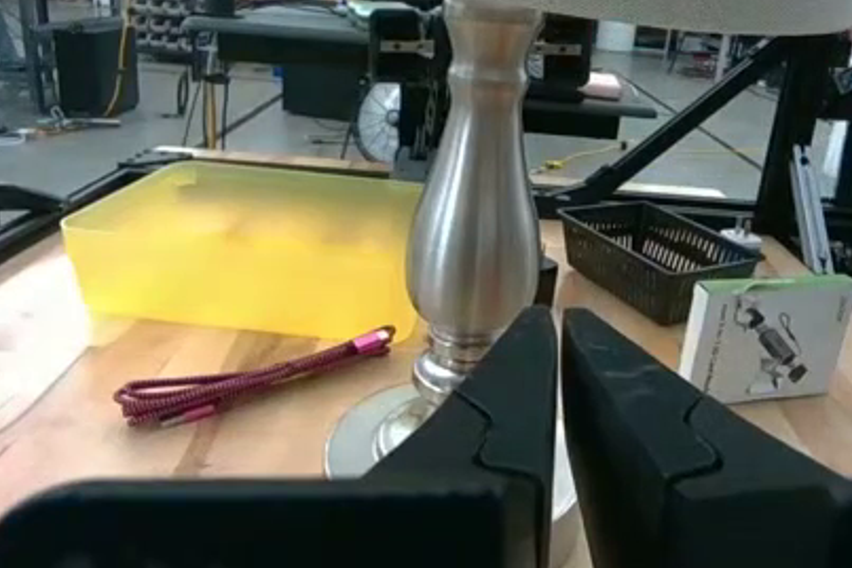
The camera is separated from the yellow bin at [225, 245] by 46.0 cm.
Compared with the fingertips, the yellow bin sits off to the side by 19.4 cm left.
